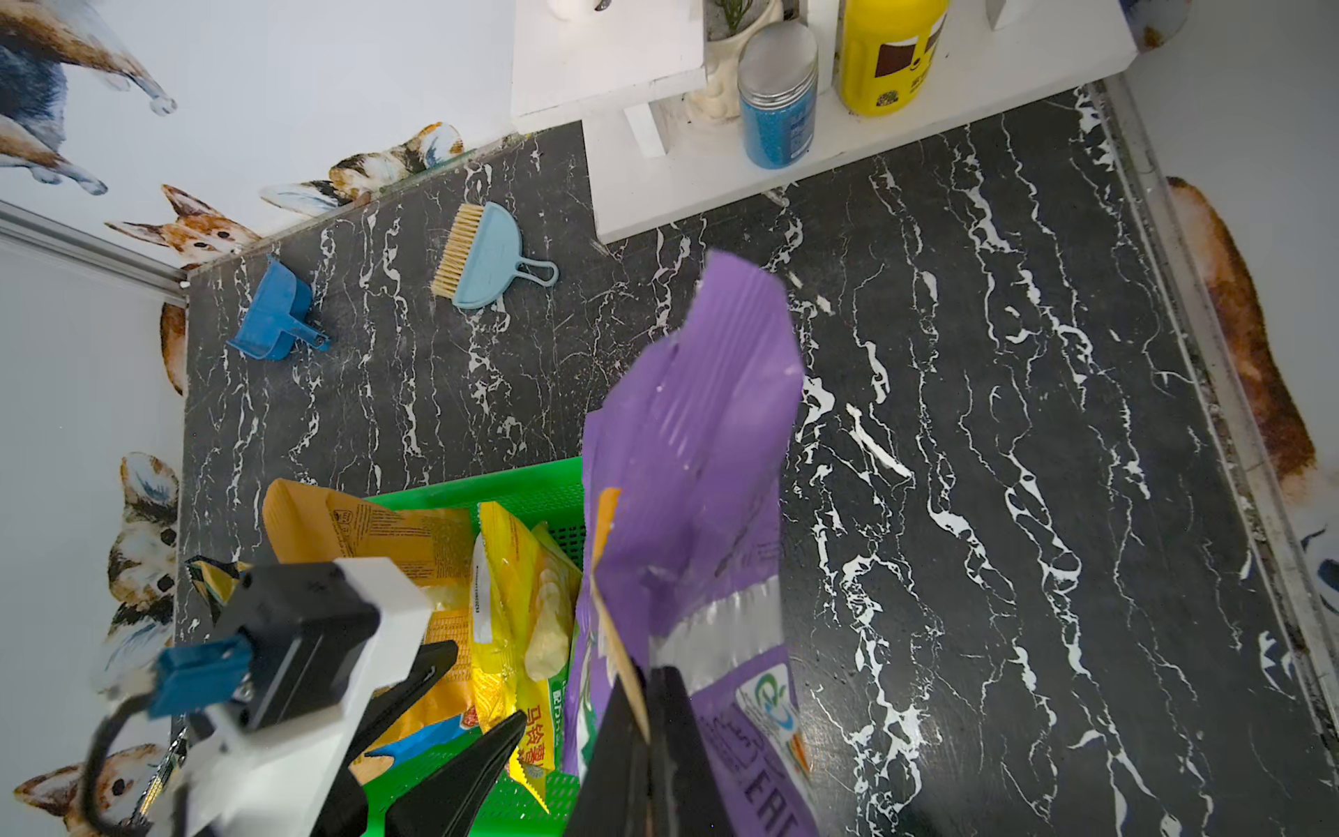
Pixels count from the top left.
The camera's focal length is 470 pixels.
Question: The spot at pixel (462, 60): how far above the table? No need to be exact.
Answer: approx. 0.08 metres

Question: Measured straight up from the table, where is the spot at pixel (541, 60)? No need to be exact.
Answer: approx. 0.16 metres

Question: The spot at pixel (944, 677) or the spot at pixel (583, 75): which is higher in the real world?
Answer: the spot at pixel (583, 75)

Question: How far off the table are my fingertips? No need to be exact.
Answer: approx. 0.34 metres

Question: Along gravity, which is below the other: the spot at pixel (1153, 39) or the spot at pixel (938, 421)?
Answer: the spot at pixel (938, 421)

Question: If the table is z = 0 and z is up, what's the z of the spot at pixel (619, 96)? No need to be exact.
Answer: approx. 0.16 metres

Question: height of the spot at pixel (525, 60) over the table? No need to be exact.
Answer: approx. 0.16 metres

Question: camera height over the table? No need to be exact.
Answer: approx. 0.44 metres

